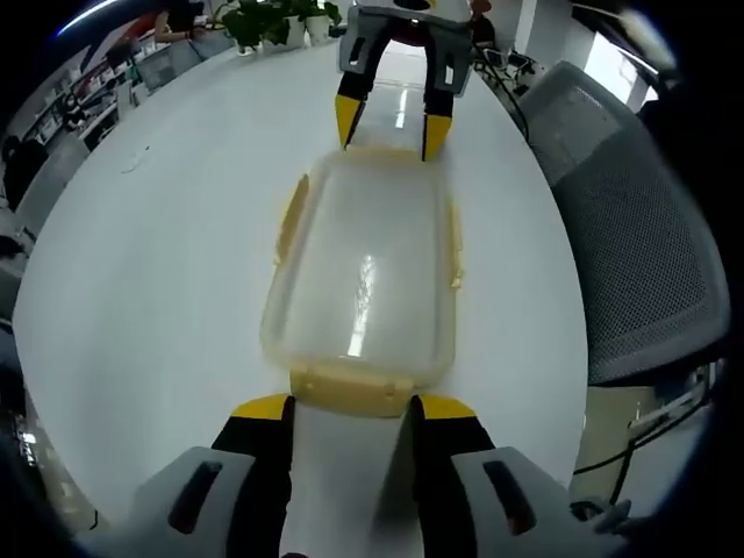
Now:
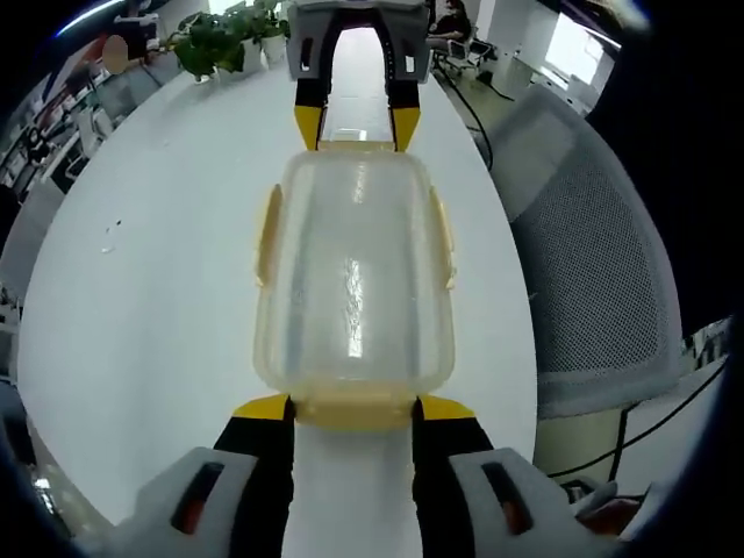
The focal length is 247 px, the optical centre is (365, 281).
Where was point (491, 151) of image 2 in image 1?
[524, 119]
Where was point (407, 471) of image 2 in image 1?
hidden
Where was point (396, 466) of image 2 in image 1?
hidden
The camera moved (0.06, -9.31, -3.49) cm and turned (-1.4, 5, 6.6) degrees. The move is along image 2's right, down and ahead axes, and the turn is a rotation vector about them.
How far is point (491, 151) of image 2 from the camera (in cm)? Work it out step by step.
Same point in image 1: (524, 119)
Lens distortion: too large to triangulate
Depth ≈ 33.6 cm
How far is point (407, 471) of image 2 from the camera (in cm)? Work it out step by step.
Same point in image 1: hidden, so can't triangulate
Depth ≈ 15.9 cm
